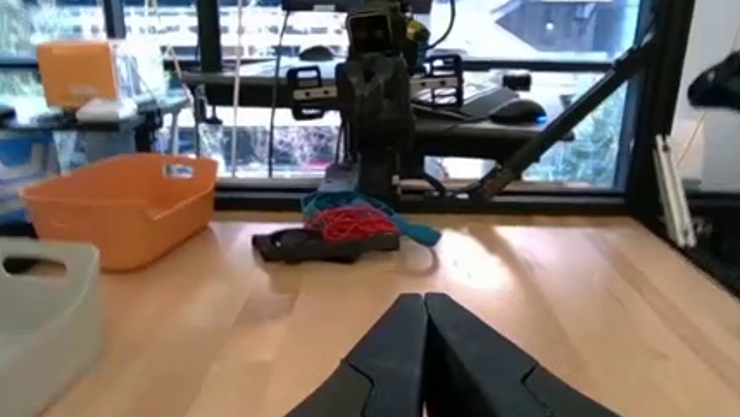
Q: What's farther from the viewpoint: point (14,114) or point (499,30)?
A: Point (499,30)
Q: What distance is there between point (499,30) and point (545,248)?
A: 294.1 cm
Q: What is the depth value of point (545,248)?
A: 62.4 cm
